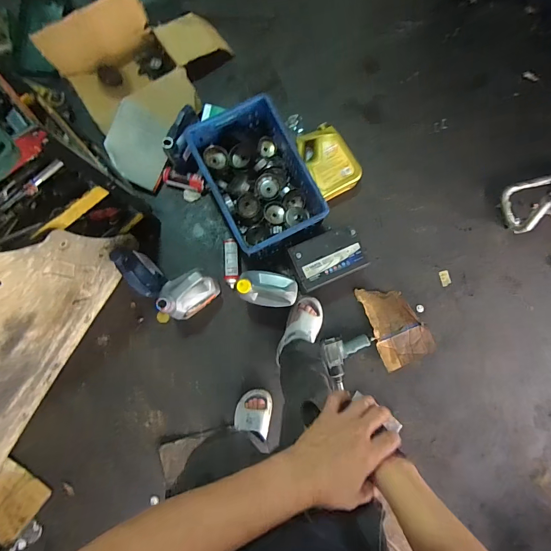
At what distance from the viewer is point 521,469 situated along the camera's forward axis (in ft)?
4.528

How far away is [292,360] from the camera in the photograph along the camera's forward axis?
43.32 inches

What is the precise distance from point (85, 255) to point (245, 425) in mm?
803

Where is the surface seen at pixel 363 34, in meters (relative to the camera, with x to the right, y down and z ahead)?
(0.390, -1.066, 1.465)

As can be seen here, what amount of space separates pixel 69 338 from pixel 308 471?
1184mm

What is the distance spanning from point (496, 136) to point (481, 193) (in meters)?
0.296

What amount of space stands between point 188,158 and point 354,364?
3.322ft

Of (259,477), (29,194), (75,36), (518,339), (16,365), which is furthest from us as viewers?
(518,339)

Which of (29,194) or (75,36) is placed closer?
(29,194)

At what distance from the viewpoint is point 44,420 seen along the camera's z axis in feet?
4.444

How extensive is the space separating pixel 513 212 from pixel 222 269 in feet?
4.151

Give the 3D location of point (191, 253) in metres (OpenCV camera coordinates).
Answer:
(-0.340, -0.092, 1.418)

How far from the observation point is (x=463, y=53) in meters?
1.570

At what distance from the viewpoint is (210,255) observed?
55.76 inches

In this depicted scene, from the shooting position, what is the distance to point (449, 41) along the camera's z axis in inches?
62.01

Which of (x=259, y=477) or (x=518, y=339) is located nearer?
(x=259, y=477)

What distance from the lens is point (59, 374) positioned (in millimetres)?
1340

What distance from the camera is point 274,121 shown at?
1.194 m

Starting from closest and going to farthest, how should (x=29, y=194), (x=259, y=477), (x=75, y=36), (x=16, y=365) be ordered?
1. (x=259, y=477)
2. (x=29, y=194)
3. (x=16, y=365)
4. (x=75, y=36)

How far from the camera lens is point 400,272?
1.416m

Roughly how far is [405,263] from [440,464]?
0.796 meters

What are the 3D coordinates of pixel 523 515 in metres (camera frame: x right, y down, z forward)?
(0.960, 0.924, 1.340)
